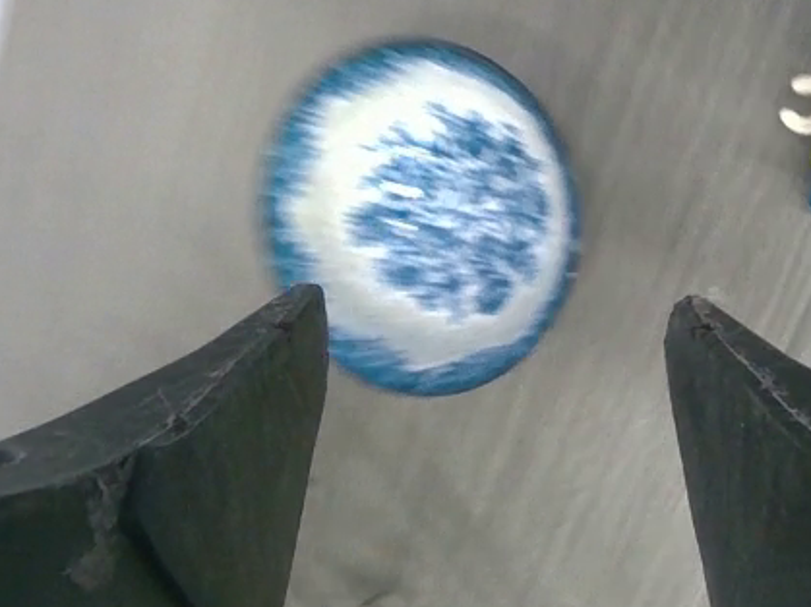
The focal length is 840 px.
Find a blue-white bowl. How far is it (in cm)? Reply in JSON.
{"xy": [422, 203], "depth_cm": 32.2}
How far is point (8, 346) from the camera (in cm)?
43.3
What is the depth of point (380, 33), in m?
0.34
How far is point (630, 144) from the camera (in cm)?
30.7
